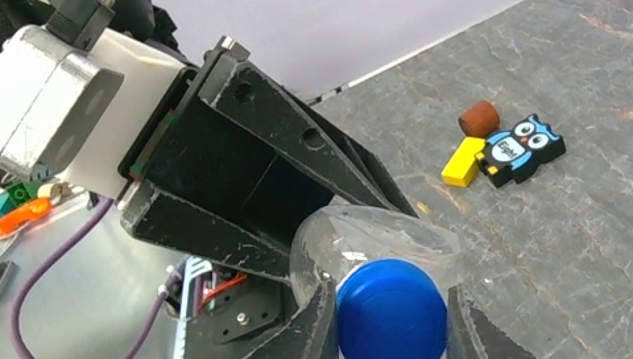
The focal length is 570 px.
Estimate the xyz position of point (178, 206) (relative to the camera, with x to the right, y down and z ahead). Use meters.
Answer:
(-0.050, 0.011, 0.222)

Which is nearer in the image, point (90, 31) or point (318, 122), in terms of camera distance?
point (90, 31)

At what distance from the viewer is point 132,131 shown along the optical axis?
230mm

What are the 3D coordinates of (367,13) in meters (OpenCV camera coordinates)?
(0.069, -0.215, 0.765)

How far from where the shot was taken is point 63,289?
716 millimetres

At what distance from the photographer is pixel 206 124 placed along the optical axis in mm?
231

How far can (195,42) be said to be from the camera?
2.541 feet

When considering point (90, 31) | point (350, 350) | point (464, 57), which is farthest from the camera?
point (464, 57)

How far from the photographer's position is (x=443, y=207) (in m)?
0.500

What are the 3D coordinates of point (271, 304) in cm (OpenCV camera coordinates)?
(-3.9, 11.1, 50.9)

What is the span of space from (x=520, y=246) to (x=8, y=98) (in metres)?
0.357

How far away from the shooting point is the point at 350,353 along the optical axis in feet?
0.450

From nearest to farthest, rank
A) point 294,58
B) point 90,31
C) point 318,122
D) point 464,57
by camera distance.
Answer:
point 90,31 < point 318,122 < point 464,57 < point 294,58

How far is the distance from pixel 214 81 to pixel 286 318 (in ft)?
1.060

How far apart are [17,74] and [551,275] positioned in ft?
1.147

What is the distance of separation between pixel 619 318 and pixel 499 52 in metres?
0.364

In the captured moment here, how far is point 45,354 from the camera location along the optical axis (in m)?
0.640

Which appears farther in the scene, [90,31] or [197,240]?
[197,240]

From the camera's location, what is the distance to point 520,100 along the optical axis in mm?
551

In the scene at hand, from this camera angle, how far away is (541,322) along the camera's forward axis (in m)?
0.373

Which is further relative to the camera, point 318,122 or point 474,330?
point 318,122

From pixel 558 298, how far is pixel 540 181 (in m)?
0.120

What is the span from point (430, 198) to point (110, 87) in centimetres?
36.3
